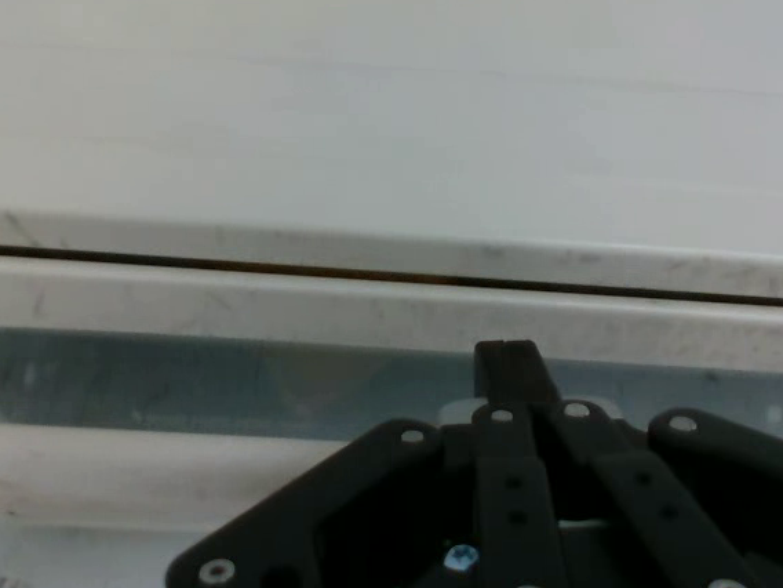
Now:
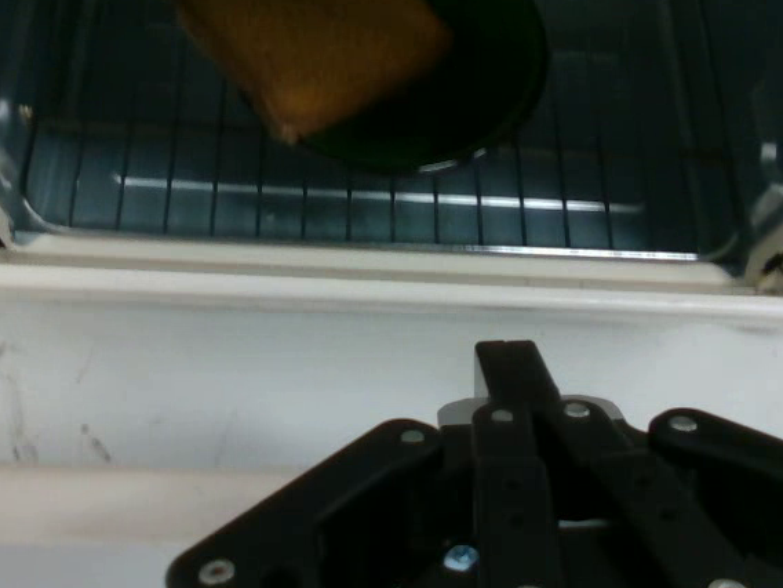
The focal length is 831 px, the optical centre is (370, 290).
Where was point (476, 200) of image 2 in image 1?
hidden
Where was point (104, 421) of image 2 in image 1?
out of view
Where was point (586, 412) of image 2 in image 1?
on the gripper
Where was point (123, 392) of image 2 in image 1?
out of view
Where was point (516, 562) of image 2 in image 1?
on the gripper
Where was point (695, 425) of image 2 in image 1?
on the gripper
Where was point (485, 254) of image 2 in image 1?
hidden
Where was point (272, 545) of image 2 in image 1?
on the gripper
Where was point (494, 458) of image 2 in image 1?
on the gripper
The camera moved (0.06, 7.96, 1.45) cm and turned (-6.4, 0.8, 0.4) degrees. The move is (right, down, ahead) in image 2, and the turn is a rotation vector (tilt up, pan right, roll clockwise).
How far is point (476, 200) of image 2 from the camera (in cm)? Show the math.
In image 1: hidden, so can't triangulate
Depth ≈ 48.4 cm
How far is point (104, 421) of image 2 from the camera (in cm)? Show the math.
In image 1: out of view, so can't triangulate
Depth ≈ 44.3 cm
